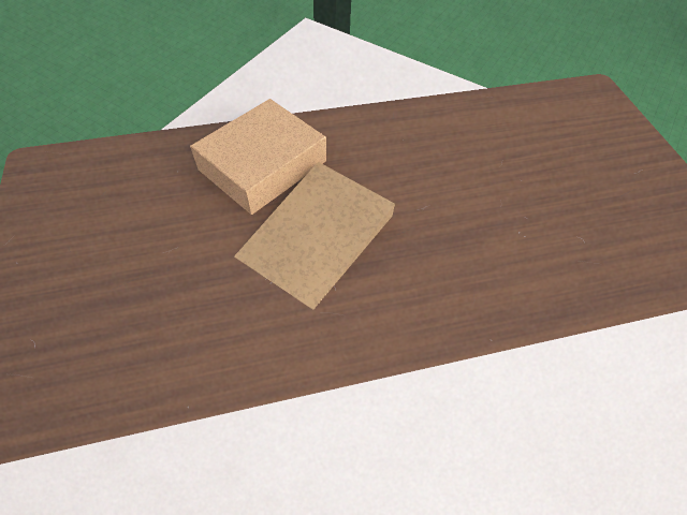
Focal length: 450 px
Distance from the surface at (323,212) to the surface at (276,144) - 6.8 centimeters
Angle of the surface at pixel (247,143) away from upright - 90 degrees
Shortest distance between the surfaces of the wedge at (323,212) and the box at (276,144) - 0.6 centimeters
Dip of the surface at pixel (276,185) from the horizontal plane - 90 degrees
